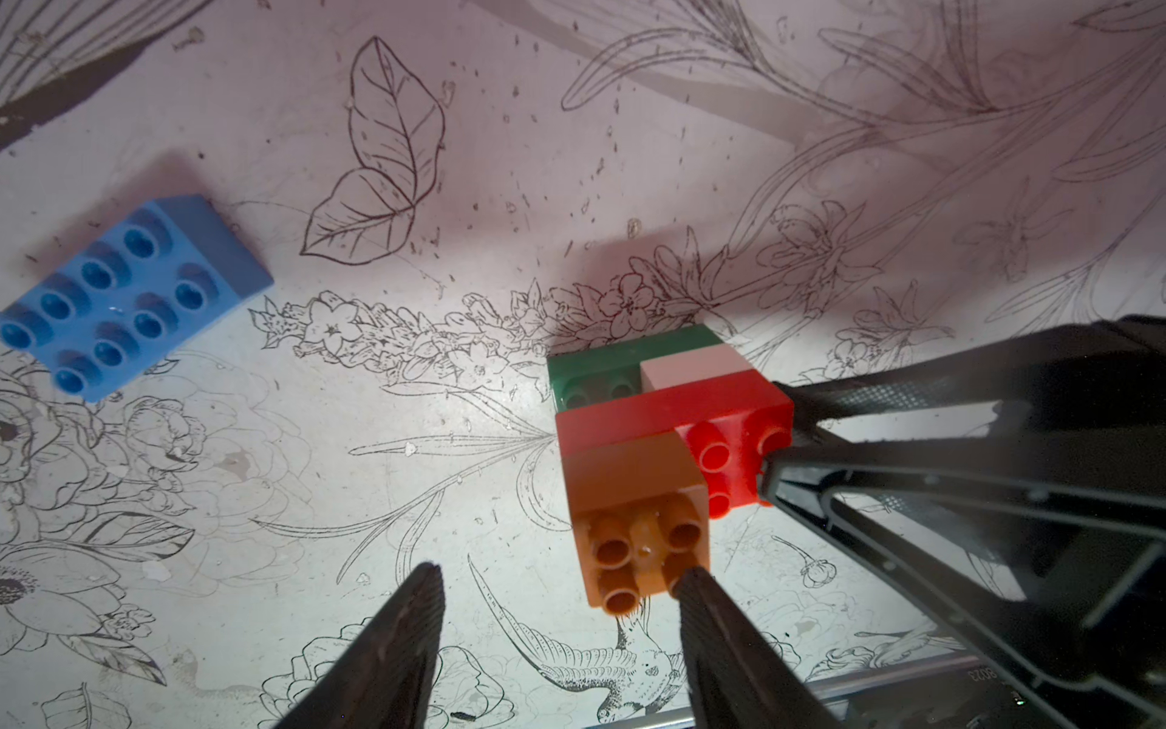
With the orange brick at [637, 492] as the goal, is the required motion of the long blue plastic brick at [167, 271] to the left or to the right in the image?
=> right
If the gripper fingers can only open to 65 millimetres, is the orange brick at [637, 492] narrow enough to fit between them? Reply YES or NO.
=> YES
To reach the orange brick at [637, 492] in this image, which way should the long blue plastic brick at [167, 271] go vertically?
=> down
